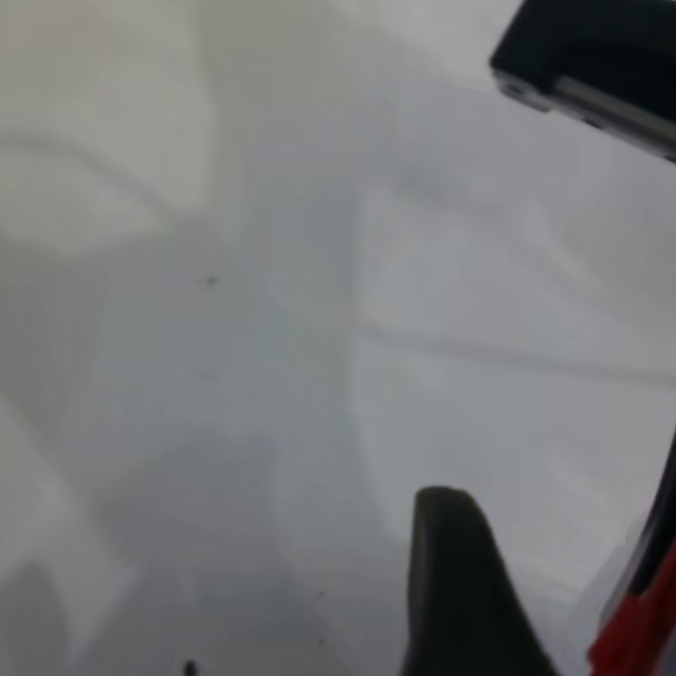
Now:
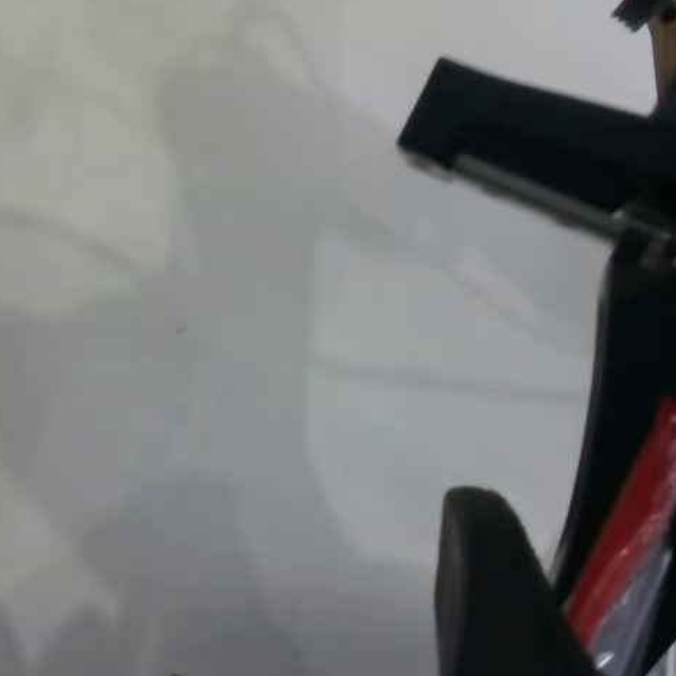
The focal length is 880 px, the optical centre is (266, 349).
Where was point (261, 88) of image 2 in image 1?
[311, 26]
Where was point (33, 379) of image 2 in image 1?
[56, 329]
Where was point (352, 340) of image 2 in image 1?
[400, 303]
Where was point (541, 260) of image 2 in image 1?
[603, 226]
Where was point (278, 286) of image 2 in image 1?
[323, 240]
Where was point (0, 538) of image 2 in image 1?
[15, 499]
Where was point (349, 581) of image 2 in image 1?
[389, 561]
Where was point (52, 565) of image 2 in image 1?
[71, 531]
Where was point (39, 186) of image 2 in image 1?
[68, 120]
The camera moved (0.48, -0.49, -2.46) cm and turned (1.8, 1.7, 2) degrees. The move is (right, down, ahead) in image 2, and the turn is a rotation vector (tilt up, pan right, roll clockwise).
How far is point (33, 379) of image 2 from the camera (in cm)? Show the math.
Match in image 1: (56, 329)
Lens distortion: small
Without the rotation = (56, 329) rotated by (-1.8, -1.7, -2) degrees = (28, 364)
Shift in y = 364 - 379 = -15 px
Pixels from centre = 364 - 349 = 15 px
Depth = (focal length * move down - pixels from centre * move ahead) / shift = (880 * (-0.49) - 15 * (-2.46)) / (-15) = (-431.2 - (-36.9)) / (-15) = -394.3 / (-15) = 26.3 cm
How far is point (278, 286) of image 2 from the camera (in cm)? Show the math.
Match in image 1: (323, 240)
Lens distortion: small
Without the rotation = (323, 240) rotated by (-1.8, -1.7, -2) degrees = (293, 267)
Shift in y = 267 - 286 = -19 px
Pixels from centre = 267 - 349 = -82 px
Depth = (focal length * move down - pixels from centre * move ahead) / shift = (880 * (-0.49) - (-82) * (-2.46)) / (-19) = (-431.2 - 201.72) / (-19) = -632.92 / (-19) = 33.3 cm
